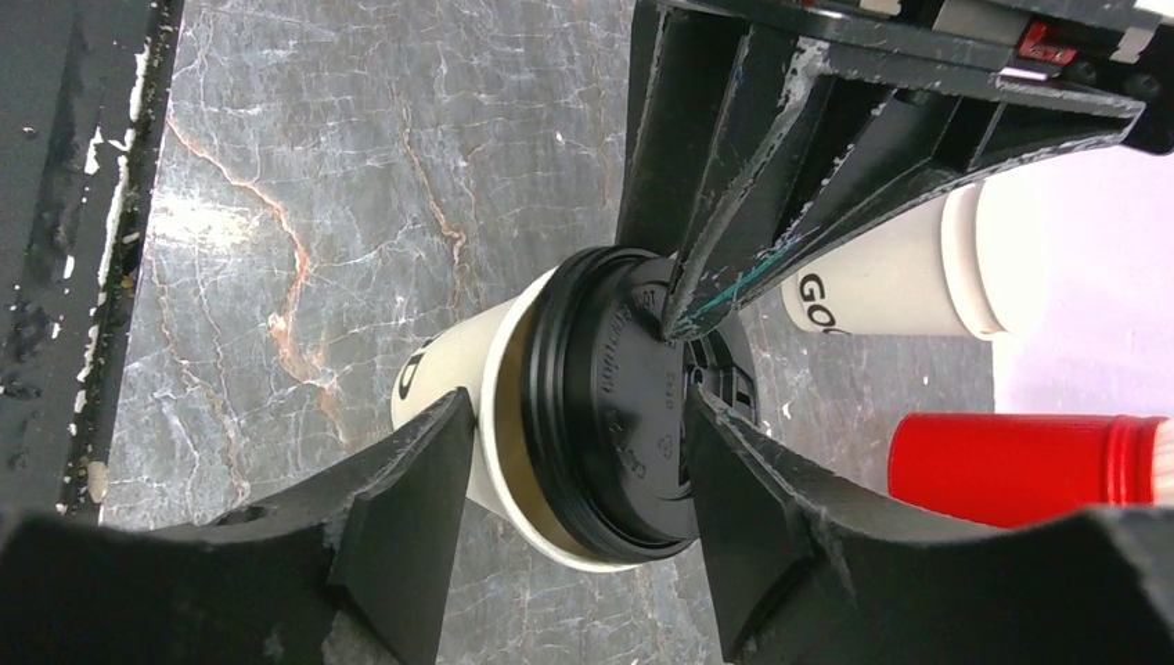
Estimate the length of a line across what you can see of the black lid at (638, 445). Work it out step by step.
True size ≈ 8.6 cm
Endpoints: (638, 250), (638, 561)
Size in pixels = 561 - 250 = 311 px
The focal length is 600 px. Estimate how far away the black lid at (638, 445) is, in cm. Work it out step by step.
Distance = focal length * true size / size in pixels = 600 * 8.6 / 311 = 16.6 cm
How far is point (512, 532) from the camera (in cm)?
26.9
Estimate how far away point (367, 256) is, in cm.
24.1
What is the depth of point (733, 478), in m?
0.10
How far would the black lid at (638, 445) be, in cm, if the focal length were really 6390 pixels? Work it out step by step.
Distance = focal length * true size / size in pixels = 6390 * 8.6 / 311 = 176.7 cm
